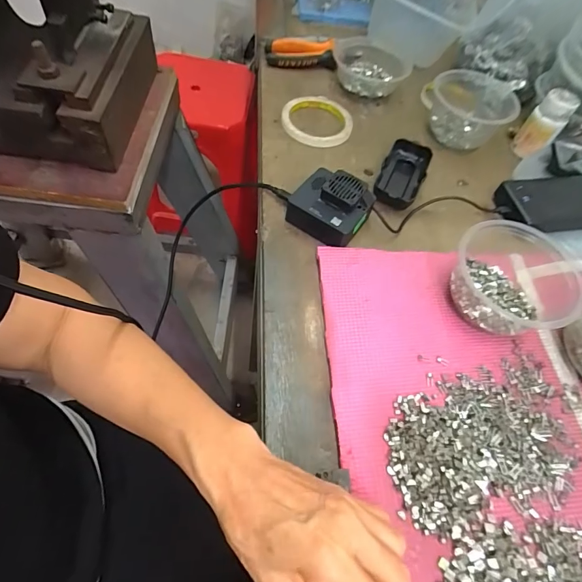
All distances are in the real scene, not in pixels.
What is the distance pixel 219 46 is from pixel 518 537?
1.633m

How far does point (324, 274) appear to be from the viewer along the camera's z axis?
0.402 m

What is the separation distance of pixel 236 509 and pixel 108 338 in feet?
0.530

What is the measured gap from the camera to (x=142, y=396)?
0.286m

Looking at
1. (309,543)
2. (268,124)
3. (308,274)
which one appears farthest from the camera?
(268,124)

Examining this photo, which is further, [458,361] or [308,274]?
[308,274]

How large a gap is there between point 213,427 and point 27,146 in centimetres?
43.4

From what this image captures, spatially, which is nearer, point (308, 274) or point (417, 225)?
point (308, 274)

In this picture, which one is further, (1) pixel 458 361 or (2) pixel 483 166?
(2) pixel 483 166

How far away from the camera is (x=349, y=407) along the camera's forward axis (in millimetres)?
333

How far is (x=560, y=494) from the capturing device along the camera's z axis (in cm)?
31.2

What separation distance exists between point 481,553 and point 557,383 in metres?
0.174

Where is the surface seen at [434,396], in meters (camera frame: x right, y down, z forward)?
(0.127, 0.094, 0.344)

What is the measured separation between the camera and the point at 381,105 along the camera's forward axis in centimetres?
58.0

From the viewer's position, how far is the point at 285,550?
0.711 feet

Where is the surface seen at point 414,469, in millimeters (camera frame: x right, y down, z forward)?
(97, 140, 304)

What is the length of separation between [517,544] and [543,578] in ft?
0.081

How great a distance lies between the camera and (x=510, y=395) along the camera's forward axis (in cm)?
35.2

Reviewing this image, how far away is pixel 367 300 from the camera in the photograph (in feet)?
1.283

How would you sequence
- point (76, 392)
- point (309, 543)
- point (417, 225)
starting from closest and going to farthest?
point (309, 543)
point (76, 392)
point (417, 225)

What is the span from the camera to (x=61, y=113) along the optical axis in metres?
0.436

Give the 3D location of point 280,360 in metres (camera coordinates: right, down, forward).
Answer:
(-0.010, 0.064, 0.358)

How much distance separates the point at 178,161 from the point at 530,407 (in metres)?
0.617
